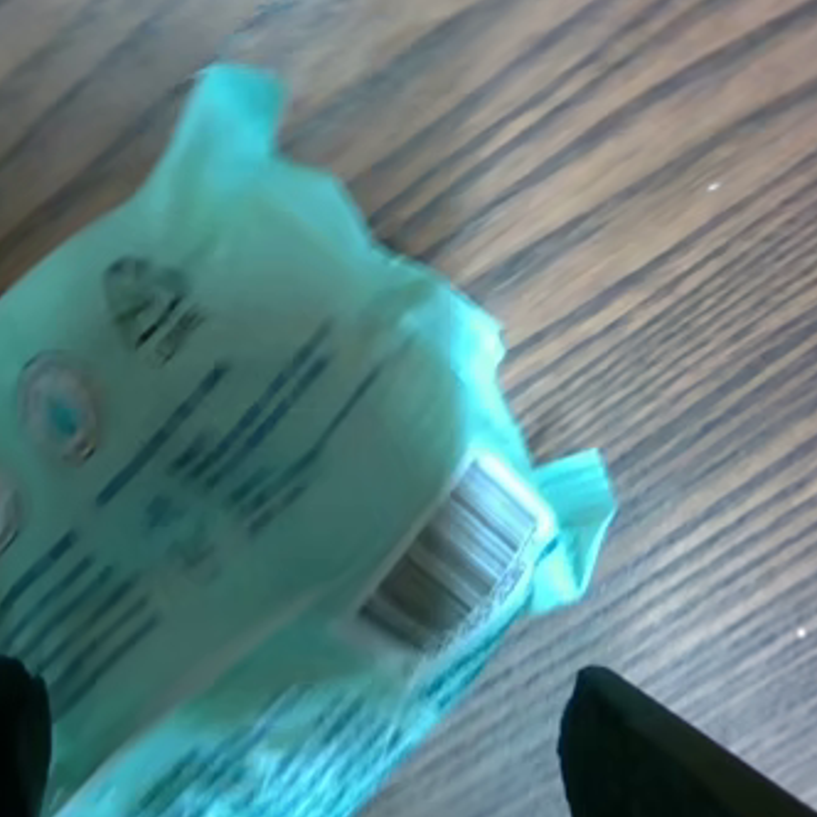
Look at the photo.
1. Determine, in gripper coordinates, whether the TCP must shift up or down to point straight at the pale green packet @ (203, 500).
Up.
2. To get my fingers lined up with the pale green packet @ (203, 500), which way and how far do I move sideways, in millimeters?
10 mm left.
